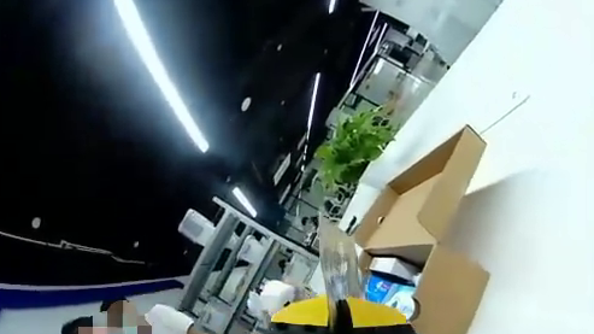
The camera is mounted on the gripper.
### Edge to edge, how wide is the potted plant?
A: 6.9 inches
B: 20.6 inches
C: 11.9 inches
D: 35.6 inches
A: 6.9 inches

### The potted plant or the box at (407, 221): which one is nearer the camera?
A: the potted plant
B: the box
B: the box

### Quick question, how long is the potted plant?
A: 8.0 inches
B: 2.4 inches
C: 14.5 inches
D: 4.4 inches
C: 14.5 inches

